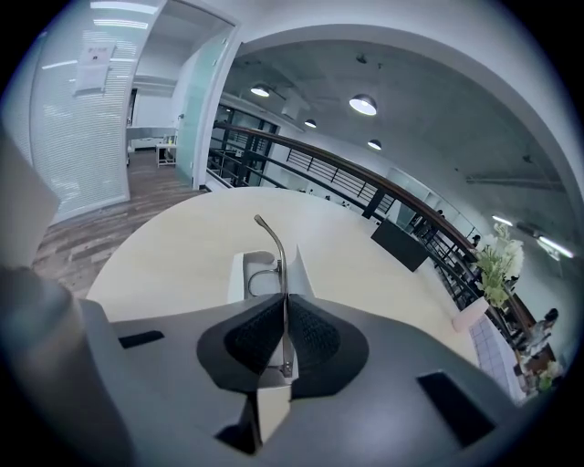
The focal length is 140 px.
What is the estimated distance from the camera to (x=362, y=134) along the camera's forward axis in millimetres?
4441

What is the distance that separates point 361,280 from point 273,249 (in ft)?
0.613

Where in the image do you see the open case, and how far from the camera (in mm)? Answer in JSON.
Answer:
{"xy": [237, 273], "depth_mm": 163}

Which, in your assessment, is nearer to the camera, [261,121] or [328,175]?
[261,121]

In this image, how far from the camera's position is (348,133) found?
4725 mm

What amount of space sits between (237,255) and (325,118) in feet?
22.521

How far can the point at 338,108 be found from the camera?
4273 millimetres

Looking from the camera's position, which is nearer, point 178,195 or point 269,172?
point 178,195

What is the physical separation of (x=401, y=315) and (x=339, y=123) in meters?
6.611

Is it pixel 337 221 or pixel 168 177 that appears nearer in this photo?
pixel 337 221

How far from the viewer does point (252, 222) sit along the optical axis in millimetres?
282

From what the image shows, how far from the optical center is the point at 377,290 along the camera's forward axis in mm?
238

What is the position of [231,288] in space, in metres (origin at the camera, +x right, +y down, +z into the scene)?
(-0.068, 0.070, 0.145)

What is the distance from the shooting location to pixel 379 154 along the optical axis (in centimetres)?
449.7

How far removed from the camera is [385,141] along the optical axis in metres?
4.081

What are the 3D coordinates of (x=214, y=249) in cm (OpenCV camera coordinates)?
(-11.2, 3.1, 19.0)

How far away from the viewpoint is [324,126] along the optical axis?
5.081m

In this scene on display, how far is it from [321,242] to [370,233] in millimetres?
289
